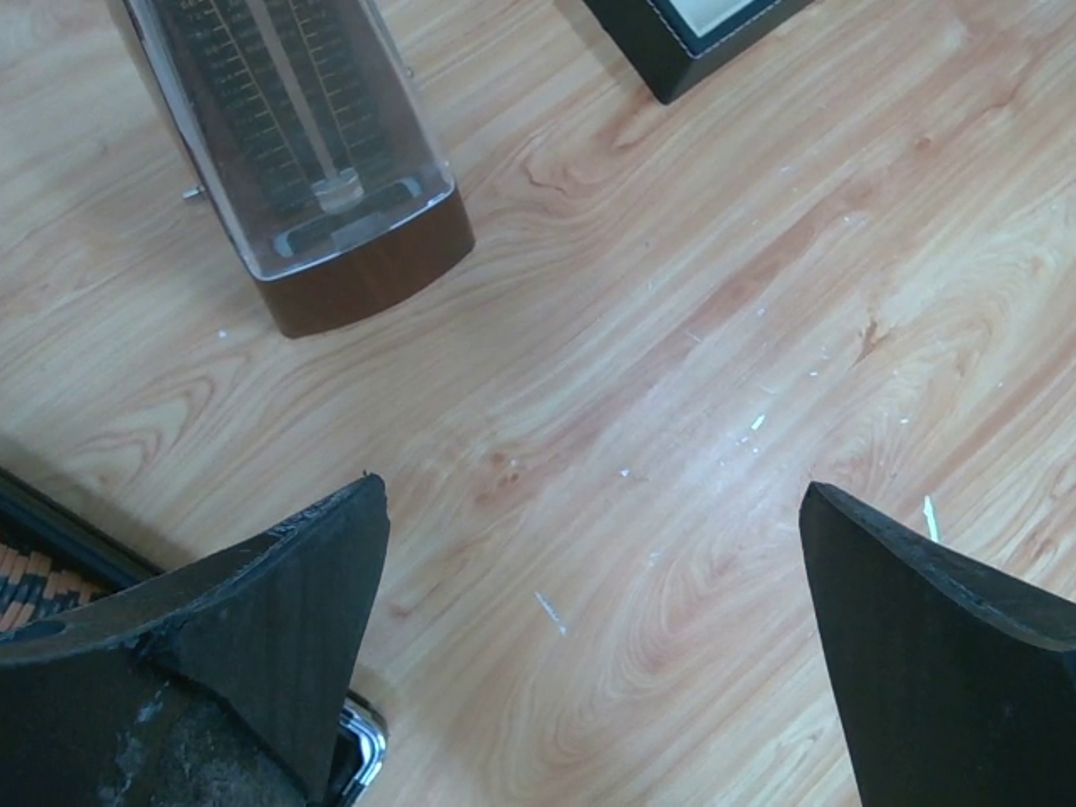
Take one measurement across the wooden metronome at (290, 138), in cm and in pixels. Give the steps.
Actual size ≈ 6.4 cm
Edge pixels: (199, 179), (408, 87)
Apparent size = sqrt((408 - 199)^2 + (179 - 87)^2) = 228 px
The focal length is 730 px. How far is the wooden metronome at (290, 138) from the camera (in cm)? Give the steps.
Distance = focal length * actual size / apparent size = 730 * 6.4 / 228 = 20.5 cm
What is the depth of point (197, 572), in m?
0.09
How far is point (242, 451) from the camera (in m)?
0.30
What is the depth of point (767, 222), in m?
0.36
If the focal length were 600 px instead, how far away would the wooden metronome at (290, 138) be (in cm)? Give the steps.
Distance = focal length * actual size / apparent size = 600 * 6.4 / 228 = 16.8 cm
